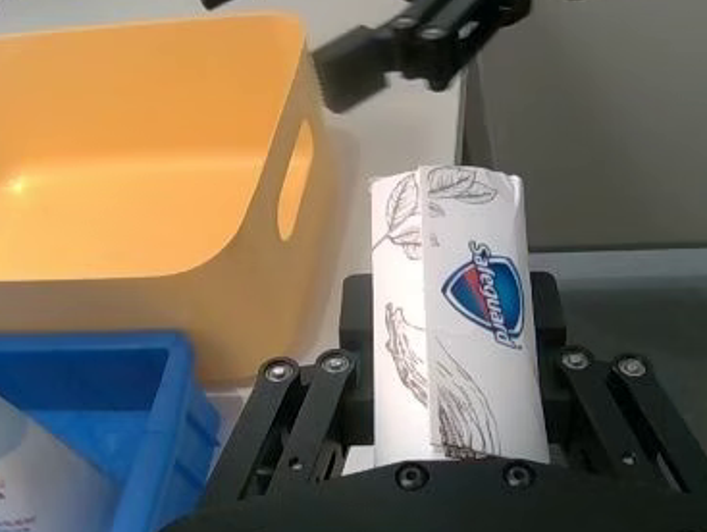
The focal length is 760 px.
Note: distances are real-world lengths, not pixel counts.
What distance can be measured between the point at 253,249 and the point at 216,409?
0.372ft

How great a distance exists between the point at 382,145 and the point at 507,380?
1.366 feet

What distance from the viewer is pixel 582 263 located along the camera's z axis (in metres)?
1.301

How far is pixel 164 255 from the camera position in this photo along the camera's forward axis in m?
0.535

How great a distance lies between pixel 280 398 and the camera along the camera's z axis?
0.154 m

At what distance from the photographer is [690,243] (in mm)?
1103

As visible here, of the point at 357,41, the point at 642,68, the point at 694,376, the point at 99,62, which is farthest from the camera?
the point at 694,376

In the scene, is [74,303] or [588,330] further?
[588,330]

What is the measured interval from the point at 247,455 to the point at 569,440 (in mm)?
63

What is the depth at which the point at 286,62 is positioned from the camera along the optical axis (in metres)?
0.484

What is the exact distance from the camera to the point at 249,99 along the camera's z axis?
1.709ft

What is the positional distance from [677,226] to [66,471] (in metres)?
0.953

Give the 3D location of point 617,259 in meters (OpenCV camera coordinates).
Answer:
(0.463, -0.012, 1.291)

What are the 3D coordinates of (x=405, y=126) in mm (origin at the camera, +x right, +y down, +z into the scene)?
(39, -103, 550)

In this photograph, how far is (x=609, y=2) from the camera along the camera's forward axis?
78.9cm

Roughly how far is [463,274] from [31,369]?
333 millimetres

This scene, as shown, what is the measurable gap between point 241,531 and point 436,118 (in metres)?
0.459

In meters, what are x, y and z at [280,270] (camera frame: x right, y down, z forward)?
(-0.038, 0.002, 0.408)

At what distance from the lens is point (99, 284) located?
362 millimetres

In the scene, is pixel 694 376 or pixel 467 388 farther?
pixel 694 376

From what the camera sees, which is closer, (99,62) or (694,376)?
(99,62)

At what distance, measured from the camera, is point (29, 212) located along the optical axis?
1.945 feet

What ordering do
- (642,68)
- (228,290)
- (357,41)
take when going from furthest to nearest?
(642,68)
(228,290)
(357,41)
